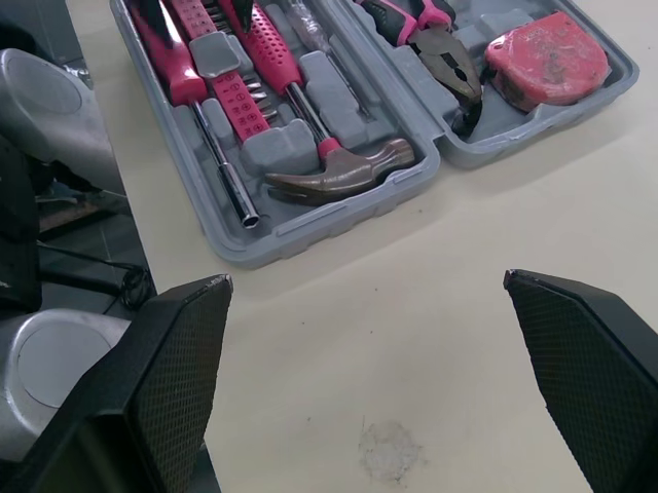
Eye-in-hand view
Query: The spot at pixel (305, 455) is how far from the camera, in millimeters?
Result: 168 millimeters
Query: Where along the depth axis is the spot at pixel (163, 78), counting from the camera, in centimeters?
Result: 22.5 centimeters
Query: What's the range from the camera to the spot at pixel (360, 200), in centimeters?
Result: 19.2 centimeters
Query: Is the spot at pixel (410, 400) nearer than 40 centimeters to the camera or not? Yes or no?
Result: yes
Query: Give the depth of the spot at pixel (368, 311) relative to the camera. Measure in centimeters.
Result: 19.1 centimeters
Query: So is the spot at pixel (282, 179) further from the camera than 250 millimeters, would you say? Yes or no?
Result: no
